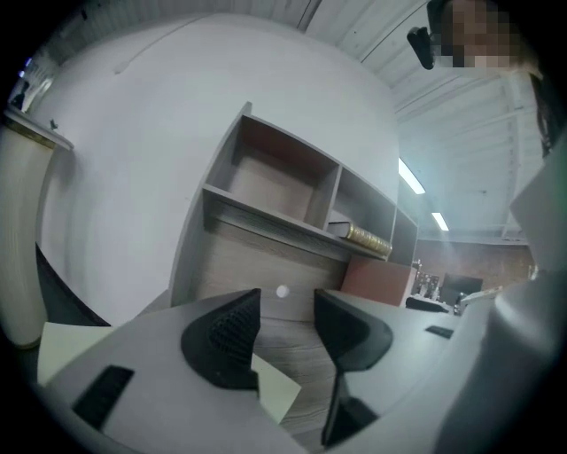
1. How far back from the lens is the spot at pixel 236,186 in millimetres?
398
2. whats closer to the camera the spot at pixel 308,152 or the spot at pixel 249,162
spot at pixel 308,152
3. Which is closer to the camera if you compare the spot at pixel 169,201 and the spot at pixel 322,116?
spot at pixel 169,201
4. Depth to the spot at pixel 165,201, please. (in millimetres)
337
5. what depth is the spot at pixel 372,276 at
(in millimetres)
388
